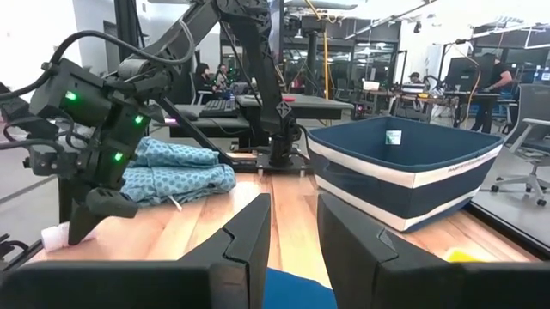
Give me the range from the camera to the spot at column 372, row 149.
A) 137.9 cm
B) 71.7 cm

B

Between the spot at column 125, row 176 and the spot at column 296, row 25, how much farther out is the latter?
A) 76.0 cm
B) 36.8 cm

A

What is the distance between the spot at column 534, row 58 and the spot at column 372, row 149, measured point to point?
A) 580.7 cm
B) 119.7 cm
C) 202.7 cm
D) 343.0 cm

A

